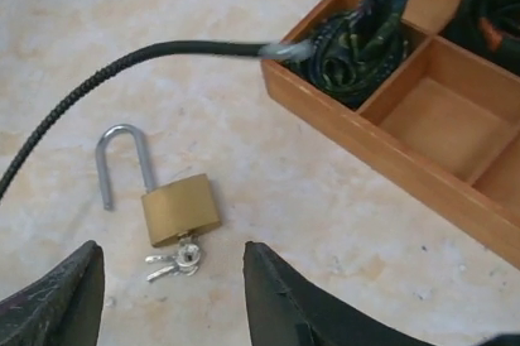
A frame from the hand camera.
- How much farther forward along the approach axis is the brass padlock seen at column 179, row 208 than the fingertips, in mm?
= 153
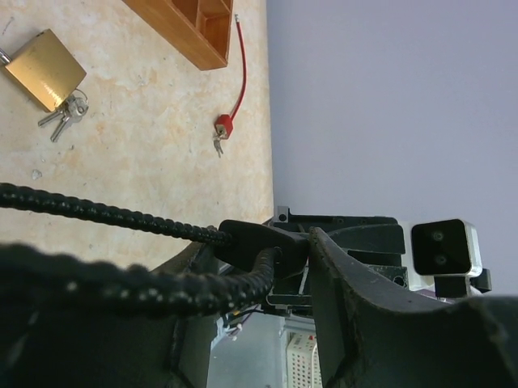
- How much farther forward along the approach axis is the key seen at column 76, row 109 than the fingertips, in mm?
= 168
